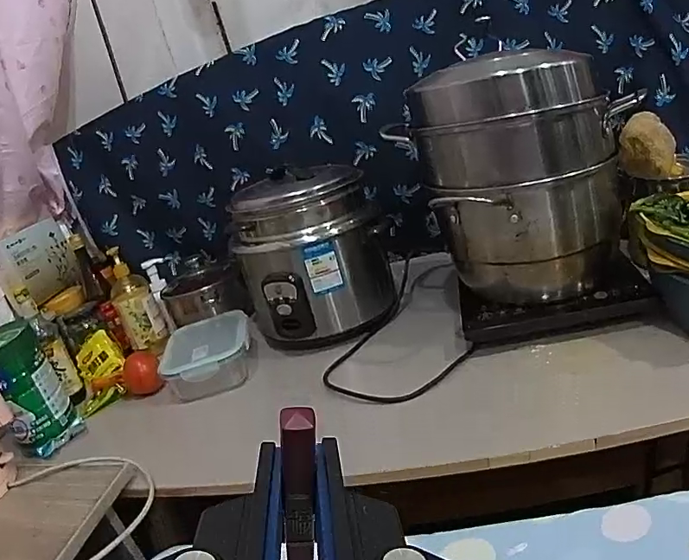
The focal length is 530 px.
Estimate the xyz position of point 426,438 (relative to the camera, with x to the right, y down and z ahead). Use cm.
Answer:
(9.4, 17.5, 57.6)

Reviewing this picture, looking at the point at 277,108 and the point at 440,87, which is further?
the point at 277,108

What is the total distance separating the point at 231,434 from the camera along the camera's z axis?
2.268 feet

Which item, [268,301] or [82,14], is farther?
[82,14]

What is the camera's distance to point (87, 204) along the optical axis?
1168mm

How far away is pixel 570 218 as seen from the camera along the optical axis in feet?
2.087

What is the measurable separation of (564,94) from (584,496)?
515 millimetres

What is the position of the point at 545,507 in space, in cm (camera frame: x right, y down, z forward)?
(27.1, 29.2, 62.7)

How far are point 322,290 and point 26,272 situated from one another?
66.4 centimetres

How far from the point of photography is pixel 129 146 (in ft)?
3.593

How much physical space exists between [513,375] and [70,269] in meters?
0.974

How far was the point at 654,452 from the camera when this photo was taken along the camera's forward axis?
0.628m

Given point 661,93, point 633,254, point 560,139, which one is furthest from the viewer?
point 661,93

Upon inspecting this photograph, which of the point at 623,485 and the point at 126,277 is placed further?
the point at 126,277

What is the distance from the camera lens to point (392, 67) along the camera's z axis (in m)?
0.951

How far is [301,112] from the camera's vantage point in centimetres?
100.9

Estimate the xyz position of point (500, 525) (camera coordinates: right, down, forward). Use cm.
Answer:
(15.4, 23.0, 45.9)

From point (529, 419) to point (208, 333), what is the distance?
0.548 m

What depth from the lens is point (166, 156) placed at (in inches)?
43.05

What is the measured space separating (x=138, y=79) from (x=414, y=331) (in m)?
0.863

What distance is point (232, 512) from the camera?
91 mm

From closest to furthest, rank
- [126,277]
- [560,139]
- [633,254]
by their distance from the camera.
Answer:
[560,139], [633,254], [126,277]

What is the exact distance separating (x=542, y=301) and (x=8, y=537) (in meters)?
0.764
